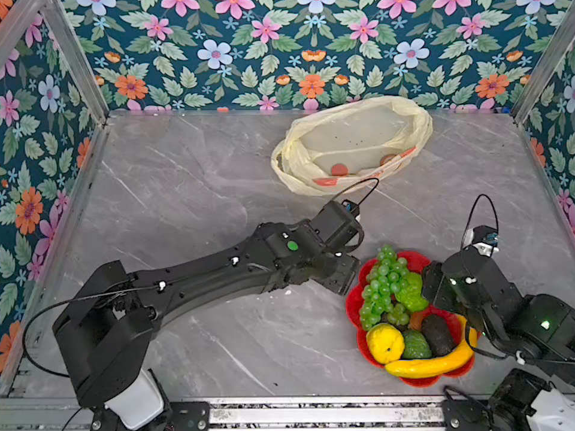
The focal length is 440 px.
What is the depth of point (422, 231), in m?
1.002
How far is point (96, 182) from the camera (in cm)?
109.8
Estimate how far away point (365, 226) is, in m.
1.000
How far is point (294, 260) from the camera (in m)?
0.571
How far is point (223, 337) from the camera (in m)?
0.860
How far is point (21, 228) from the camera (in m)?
0.932
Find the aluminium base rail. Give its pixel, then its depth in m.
(329, 427), 0.766 m
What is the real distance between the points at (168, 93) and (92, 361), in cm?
87.6
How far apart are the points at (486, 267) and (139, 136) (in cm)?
92.3
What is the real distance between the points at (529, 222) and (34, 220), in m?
1.124
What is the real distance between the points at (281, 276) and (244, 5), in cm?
67.9
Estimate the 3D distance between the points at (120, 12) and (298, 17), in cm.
41.8
